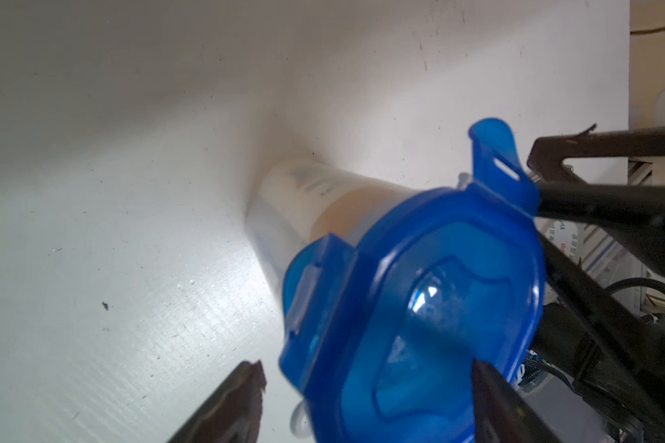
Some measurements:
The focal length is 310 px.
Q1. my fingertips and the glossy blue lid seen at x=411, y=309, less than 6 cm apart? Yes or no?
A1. yes

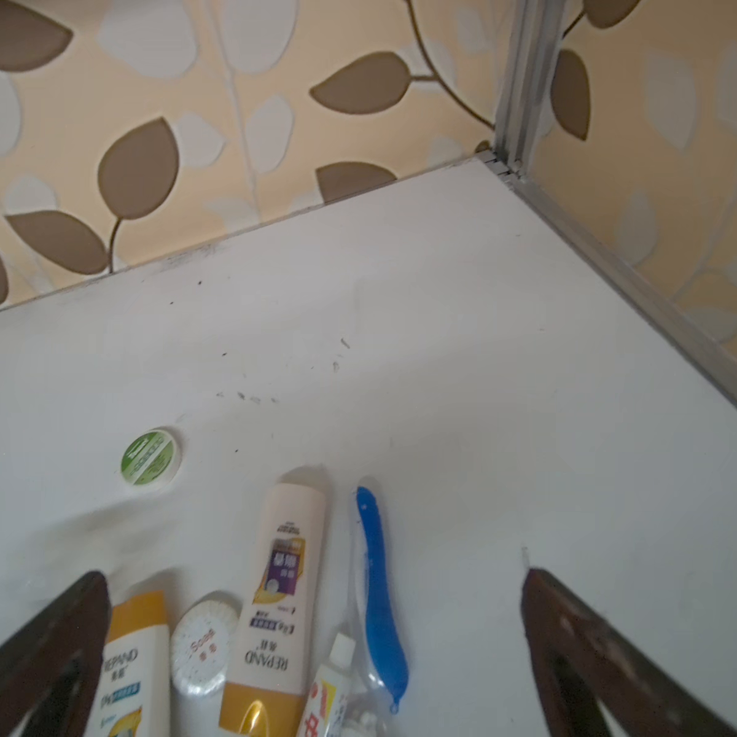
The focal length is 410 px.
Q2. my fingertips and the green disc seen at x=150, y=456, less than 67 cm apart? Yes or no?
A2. yes

